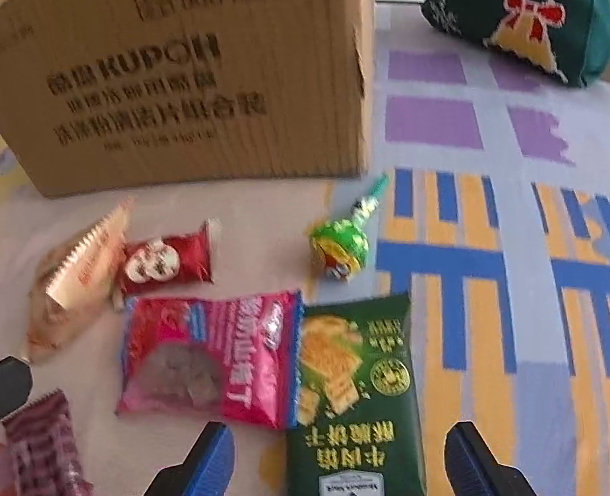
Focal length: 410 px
The distance between the camera and the spot at x=310, y=174 comes out to 216 millimetres.
The spot at x=429, y=354 sits 149 millimetres from the camera.
When the spot at x=437, y=71 and the spot at x=394, y=409 are compared by camera distance, the farther is the spot at x=437, y=71.
Compared with the spot at x=70, y=364, the spot at x=462, y=95 is farther from the lens by 100 millimetres.
Between the spot at x=70, y=364 and the spot at x=429, y=354, the distance is 164 millimetres.
